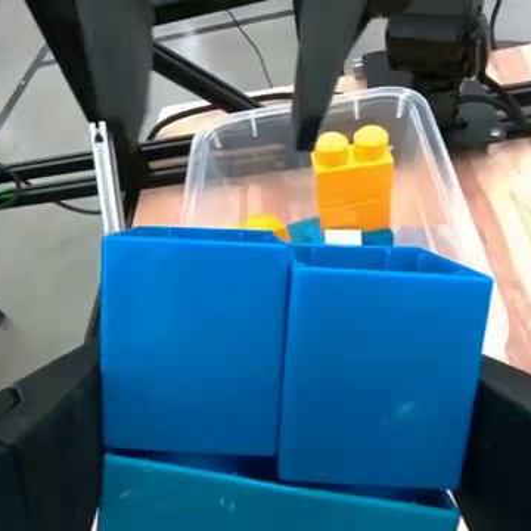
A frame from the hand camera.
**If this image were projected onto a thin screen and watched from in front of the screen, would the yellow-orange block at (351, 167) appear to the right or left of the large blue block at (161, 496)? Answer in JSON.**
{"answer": "right"}

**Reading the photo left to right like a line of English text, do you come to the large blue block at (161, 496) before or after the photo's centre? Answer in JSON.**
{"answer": "before"}

